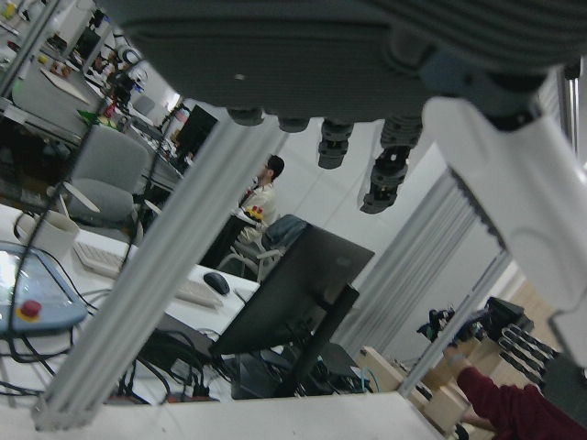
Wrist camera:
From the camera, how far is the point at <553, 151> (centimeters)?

7.7 centimeters

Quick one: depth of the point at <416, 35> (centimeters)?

6.8 centimeters

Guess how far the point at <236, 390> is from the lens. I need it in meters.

0.945 meters

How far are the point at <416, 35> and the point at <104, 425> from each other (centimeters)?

60.8 centimeters

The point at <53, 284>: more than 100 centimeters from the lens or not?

No

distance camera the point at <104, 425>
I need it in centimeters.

53.4 centimeters

